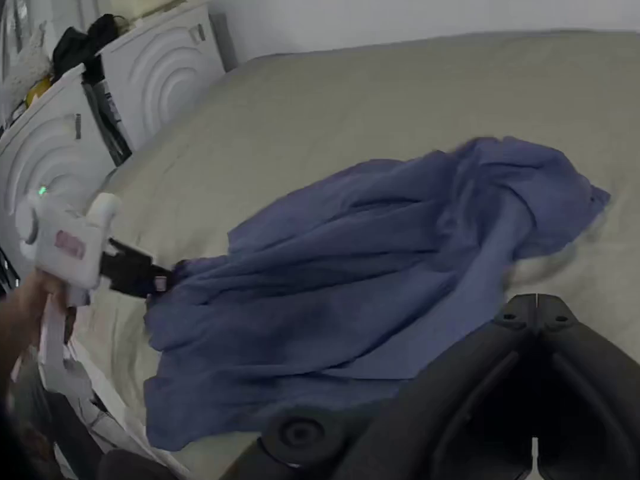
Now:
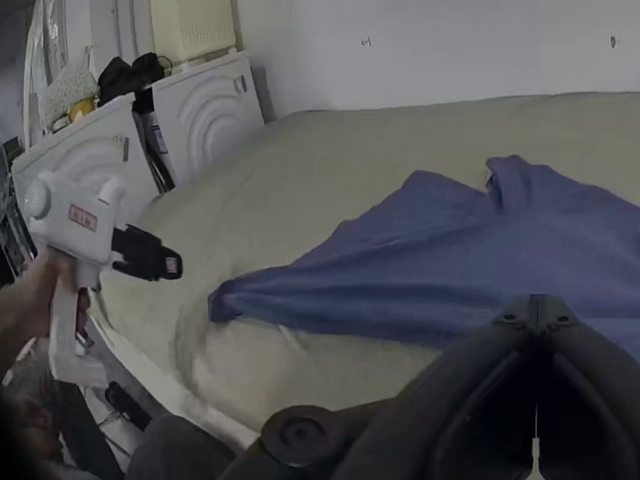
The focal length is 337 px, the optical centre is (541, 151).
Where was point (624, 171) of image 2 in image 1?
[620, 135]
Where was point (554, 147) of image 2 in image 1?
[534, 98]
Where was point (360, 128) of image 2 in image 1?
[316, 74]
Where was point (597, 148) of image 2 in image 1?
[586, 101]
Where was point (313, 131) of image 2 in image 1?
[268, 80]
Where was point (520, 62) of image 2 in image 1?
out of view
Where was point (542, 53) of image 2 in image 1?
out of view
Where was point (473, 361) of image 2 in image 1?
on the gripper
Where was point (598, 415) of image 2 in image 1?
on the gripper
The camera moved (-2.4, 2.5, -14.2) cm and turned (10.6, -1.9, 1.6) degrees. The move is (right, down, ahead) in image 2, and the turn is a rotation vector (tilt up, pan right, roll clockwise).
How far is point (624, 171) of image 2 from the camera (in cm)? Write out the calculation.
Match in image 1: (620, 135)
Lens distortion: small
Corrected for the turn = (620, 135) rotated by (-10.6, 1.9, -1.6) degrees = (633, 195)
Shift in y = 195 - 171 = 24 px
Pixels from centre = 195 - 151 = 44 px
Depth = (focal length * move down - pixels from centre * move ahead) / shift = (337 * 2.5 - 44 * (-14.2)) / 24 = (842.5 - (-624.8)) / 24 = 1467.3 / 24 = 61.1 cm
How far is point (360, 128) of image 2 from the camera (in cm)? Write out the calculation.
Match in image 1: (316, 74)
Lens distortion: too large to triangulate
Estimated depth: about 95.9 cm
